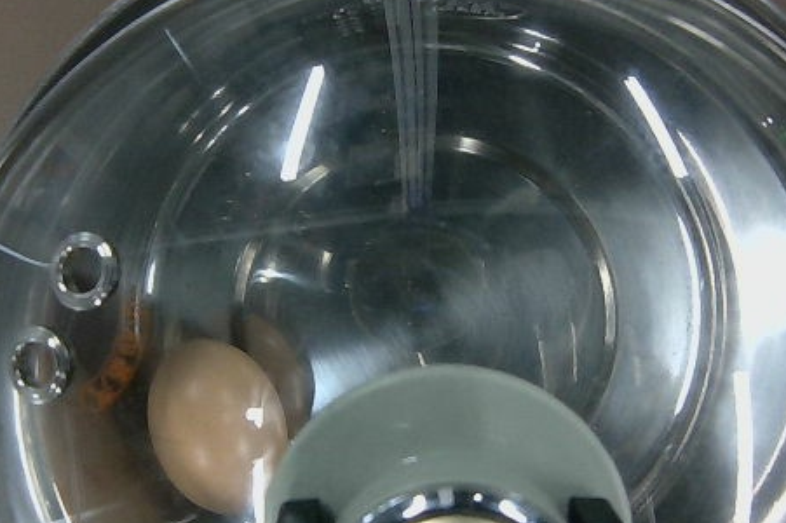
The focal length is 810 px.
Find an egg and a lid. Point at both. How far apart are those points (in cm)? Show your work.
Egg: at (215, 410), depth: about 25.1 cm
Lid: at (386, 135), depth: about 25.9 cm
Difference in the image plane: about 10.1 cm
Depth difference = 25.9 - 25.1 = 0.8 cm
Distance = sqrt(difference in the image plane^2 + depth difference^2) = sqrt(10.1^2 + 0.8^2) = 10.1 cm
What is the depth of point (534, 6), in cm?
19.9
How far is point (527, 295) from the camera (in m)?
0.283
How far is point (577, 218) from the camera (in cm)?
27.0
